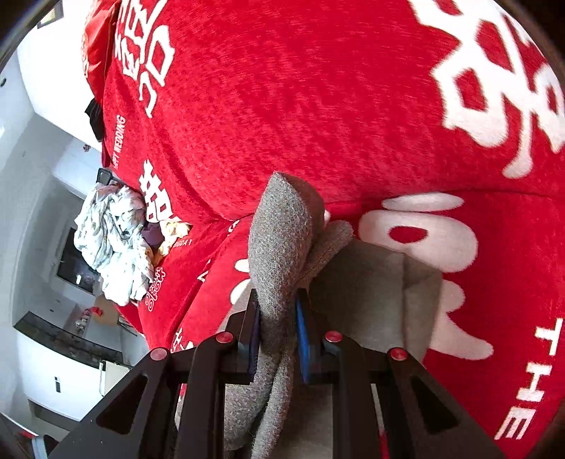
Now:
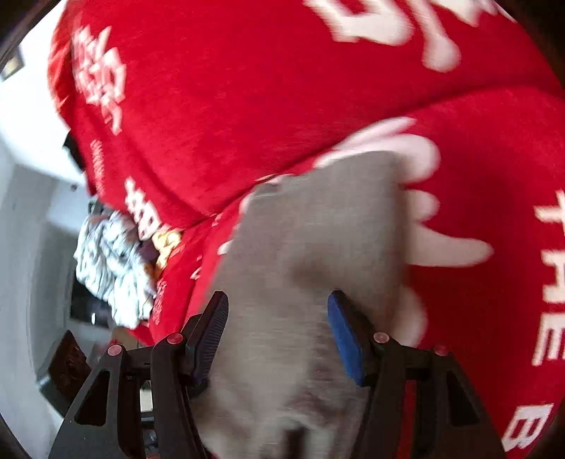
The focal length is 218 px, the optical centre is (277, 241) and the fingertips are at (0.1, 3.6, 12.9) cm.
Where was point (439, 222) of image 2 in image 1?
[459, 315]
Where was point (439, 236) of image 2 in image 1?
[455, 328]
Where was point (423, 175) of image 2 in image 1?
[458, 266]
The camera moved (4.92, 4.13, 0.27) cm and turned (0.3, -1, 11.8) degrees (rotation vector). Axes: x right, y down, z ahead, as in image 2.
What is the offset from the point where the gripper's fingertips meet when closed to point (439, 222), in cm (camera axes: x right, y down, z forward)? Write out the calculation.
Same point in image 1: (459, 315)
Lens distortion: too large to triangulate
Depth ≈ 11.4 cm
Right of the camera ≈ 10.7 cm
Down from the camera ≈ -1.3 cm
From the fingertips = (right, down, depth) − fingertips = (10.7, -1.3, 11.4) − (0.1, 3.6, 12.9) = (10.6, -4.9, -1.5) cm
Would closing now pinch that exact spot? no
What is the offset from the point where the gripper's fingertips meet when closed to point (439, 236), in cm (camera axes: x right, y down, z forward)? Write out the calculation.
Same point in image 1: (455, 328)
Lens distortion: too large to triangulate
Depth ≈ 11.1 cm
Right of the camera ≈ 10.4 cm
Down from the camera ≈ -0.3 cm
From the fingertips = (right, down, depth) − fingertips = (10.4, -0.3, 11.1) − (0.1, 3.6, 12.9) = (10.3, -3.9, -1.8) cm
Would closing now pinch that exact spot? no
